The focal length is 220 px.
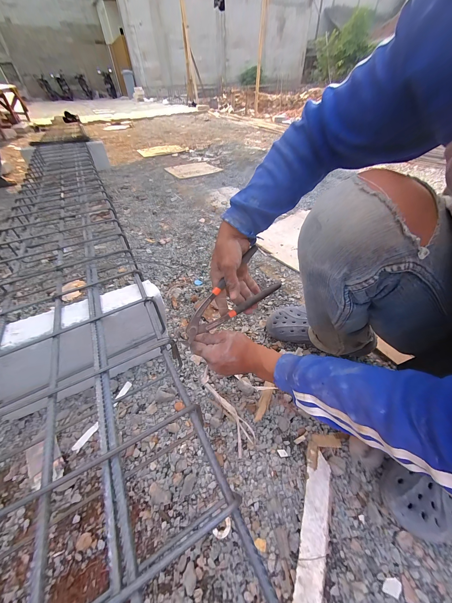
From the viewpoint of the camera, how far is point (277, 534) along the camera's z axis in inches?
13.83

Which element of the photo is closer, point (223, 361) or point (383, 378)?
point (383, 378)

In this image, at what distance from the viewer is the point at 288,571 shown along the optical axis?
0.325m

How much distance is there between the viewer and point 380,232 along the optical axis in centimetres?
20.2

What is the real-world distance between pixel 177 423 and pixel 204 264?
23.91 inches

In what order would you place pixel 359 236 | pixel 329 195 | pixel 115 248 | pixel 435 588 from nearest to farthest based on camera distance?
pixel 359 236 → pixel 329 195 → pixel 435 588 → pixel 115 248

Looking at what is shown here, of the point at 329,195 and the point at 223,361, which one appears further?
the point at 223,361

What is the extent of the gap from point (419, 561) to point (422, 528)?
5.3cm

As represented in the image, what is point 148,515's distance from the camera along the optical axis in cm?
37.4

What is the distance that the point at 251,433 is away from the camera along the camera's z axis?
1.519 feet

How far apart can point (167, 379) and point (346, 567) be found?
441 millimetres

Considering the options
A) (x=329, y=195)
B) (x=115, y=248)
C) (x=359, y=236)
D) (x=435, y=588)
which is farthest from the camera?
(x=115, y=248)

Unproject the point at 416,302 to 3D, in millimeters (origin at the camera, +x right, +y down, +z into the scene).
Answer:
(226, 1, 261)

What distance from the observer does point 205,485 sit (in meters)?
0.397

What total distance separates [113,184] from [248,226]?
5.472 ft

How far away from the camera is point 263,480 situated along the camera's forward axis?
40.3 cm

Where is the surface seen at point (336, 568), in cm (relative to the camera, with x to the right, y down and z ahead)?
(16.5, 39.7, 32.8)

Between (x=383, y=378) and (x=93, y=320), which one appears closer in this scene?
(x=383, y=378)

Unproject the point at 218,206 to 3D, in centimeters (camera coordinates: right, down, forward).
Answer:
(-4.4, -57.9, 134.9)

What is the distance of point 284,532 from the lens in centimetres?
35.3

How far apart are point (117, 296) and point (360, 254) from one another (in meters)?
0.452

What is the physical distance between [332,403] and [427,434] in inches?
3.49

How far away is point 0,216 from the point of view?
4.086 ft
